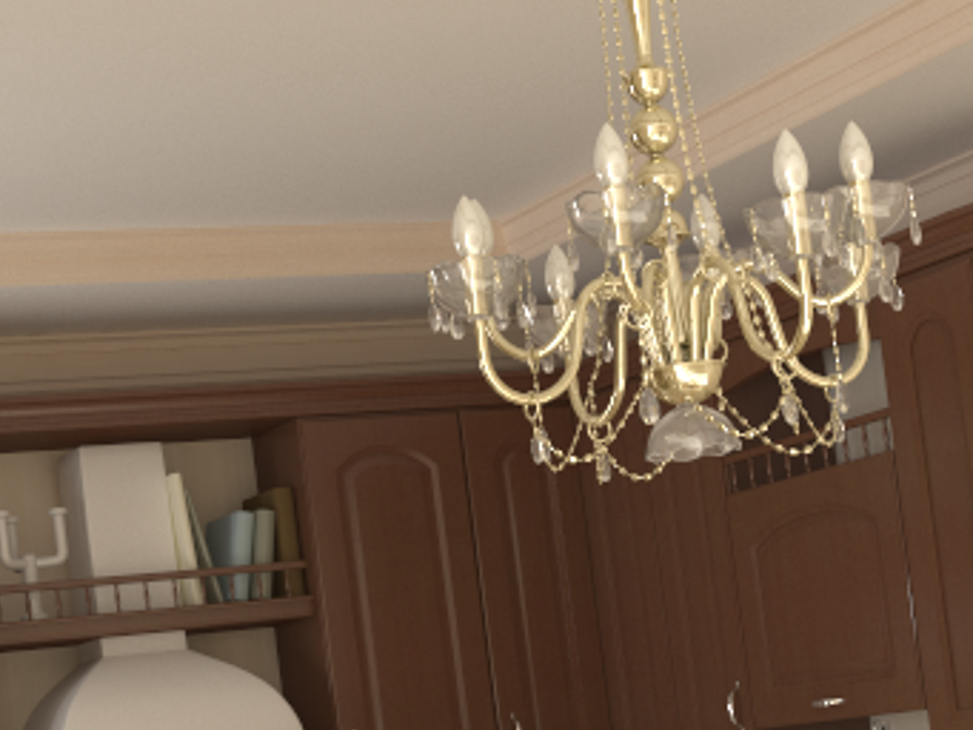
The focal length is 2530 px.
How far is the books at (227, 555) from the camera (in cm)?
583.8
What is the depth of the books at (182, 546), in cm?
578.8
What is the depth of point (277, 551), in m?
5.854
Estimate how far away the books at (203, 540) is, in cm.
580.9
